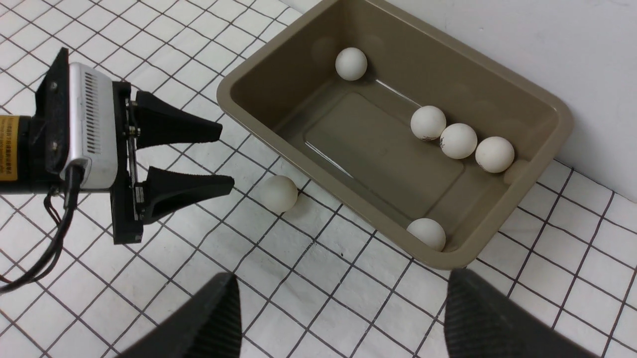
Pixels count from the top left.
- Give the depth of the loose ball located at (278,194) relative to the camera.
- 47.4 cm
- Does the loose ball located at (278,194) have a width larger than 2.8 cm? Write 1 for yes and 0 for no.
- 1
